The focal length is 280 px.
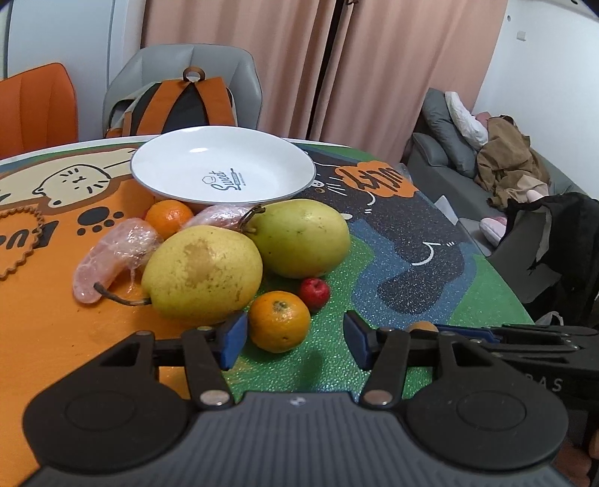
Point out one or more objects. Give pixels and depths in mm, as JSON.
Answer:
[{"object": "small red fruit", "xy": [314, 293], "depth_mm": 193}, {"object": "orange", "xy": [280, 321], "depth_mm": 155}]

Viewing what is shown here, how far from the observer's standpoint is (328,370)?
0.169m

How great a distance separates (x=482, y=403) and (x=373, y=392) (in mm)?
29

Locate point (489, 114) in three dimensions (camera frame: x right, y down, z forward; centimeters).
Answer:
(160.6, -112.1, 170.6)

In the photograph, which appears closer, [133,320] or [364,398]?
[364,398]

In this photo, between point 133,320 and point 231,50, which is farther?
point 231,50

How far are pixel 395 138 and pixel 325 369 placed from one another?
1.987 metres

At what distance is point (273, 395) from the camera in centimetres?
6.1

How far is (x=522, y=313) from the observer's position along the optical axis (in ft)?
0.816

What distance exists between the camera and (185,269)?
14.0cm

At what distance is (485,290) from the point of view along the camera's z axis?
267 mm

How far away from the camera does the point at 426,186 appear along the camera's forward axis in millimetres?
1744

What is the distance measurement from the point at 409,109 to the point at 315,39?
2.864 feet

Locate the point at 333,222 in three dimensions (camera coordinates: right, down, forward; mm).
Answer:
(26, -19, 197)

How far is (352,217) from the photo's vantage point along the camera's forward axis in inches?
12.44

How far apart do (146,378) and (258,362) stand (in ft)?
0.364

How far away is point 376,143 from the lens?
178.0 centimetres

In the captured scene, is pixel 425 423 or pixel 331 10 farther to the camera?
pixel 331 10
